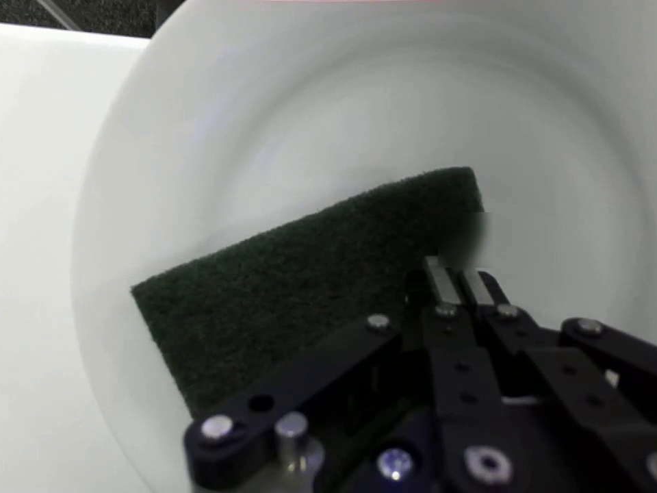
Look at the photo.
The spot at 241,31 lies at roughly 14.7 cm from the camera.
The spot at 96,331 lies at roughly 15.4 cm from the camera.
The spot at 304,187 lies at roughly 16.8 cm from the camera.
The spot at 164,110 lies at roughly 14.8 cm from the camera.
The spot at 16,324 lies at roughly 17.4 cm from the camera.
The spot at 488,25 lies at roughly 16.0 cm from the camera.
